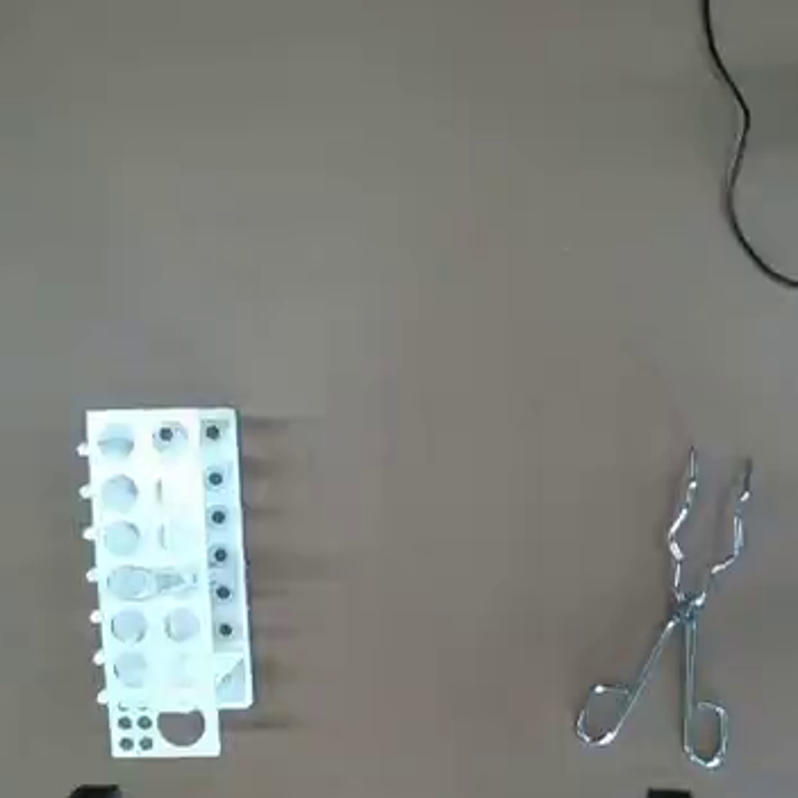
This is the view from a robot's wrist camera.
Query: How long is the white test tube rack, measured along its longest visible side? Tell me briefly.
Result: close to 21.9 centimeters
